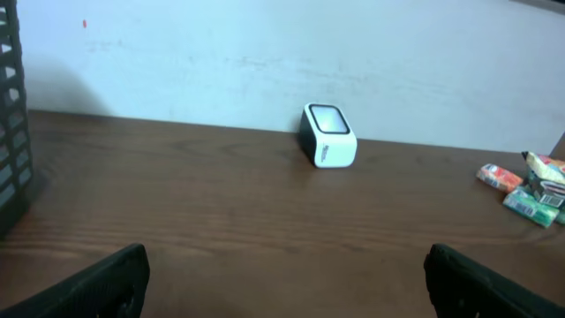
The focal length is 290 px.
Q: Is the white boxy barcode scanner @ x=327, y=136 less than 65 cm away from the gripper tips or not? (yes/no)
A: Yes
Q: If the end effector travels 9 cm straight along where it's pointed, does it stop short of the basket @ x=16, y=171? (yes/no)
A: Yes
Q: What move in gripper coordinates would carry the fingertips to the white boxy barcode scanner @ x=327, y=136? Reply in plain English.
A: In the gripper frame, the offset from the fingertips to the white boxy barcode scanner @ x=327, y=136 is 7.6 cm to the right, 11.7 cm down and 41.0 cm forward.
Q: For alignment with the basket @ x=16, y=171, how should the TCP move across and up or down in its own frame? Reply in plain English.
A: The in-plane displacement from the gripper axis to the basket @ x=16, y=171 amounts to 27.1 cm to the left and 6.5 cm down.
